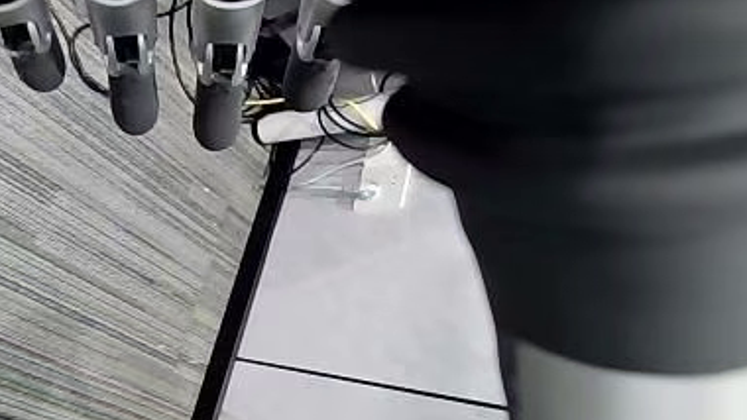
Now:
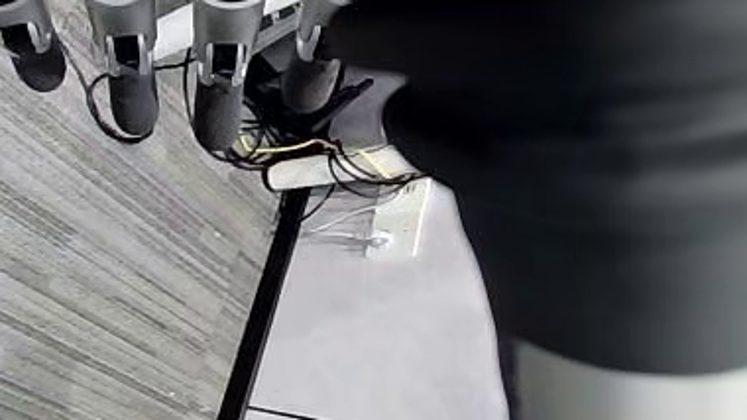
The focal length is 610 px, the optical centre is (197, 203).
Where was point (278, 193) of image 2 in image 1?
[267, 146]
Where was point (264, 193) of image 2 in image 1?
[253, 147]
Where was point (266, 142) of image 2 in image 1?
[255, 94]
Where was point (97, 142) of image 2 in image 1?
[80, 96]
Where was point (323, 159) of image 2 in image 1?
[312, 112]
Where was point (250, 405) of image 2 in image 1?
[239, 356]
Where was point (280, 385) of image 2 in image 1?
[267, 337]
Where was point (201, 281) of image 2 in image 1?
[190, 236]
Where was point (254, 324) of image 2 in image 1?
[243, 278]
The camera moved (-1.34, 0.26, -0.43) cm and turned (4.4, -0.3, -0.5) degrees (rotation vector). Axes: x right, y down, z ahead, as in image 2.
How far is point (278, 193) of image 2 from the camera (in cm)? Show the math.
In image 1: (267, 146)
Lens distortion: small
Corrected for the turn = (267, 146) rotated by (-4.4, 0.3, 0.5) degrees = (270, 194)
Parallax in x = 270 - 278 = -8 px, too small to triangulate
Depth by eye ≈ 112.9 cm
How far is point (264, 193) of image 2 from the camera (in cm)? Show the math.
In image 1: (253, 147)
Lens distortion: small
Corrected for the turn = (253, 147) rotated by (-4.4, 0.3, 0.5) degrees = (256, 194)
Parallax in x = 256 - 264 = -8 px, too small to triangulate
Depth by eye ≈ 111.1 cm
